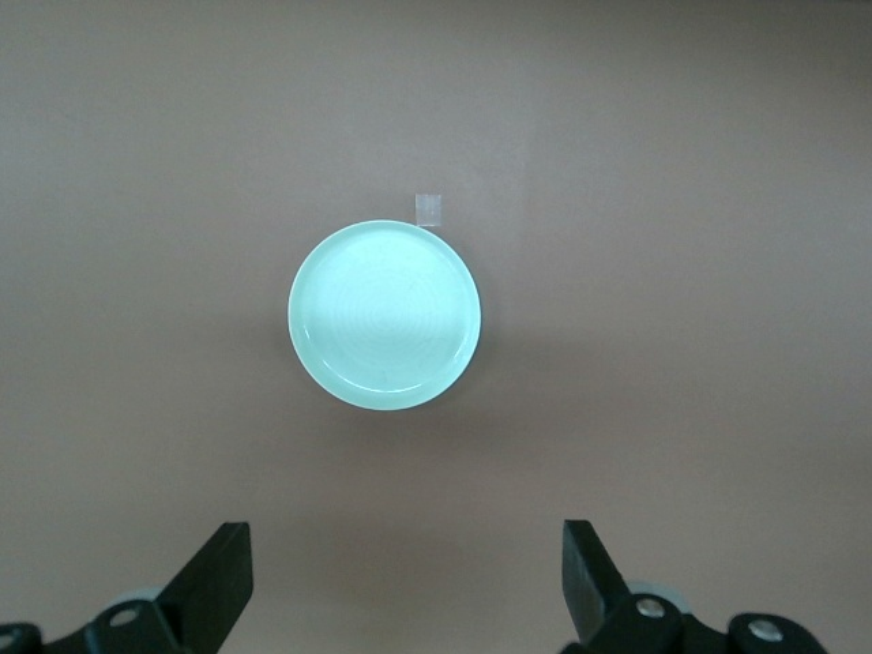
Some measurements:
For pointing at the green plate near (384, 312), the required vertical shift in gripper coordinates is up.
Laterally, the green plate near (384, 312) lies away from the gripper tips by 2 inches to the left.
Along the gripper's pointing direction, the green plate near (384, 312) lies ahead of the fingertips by 14 inches.
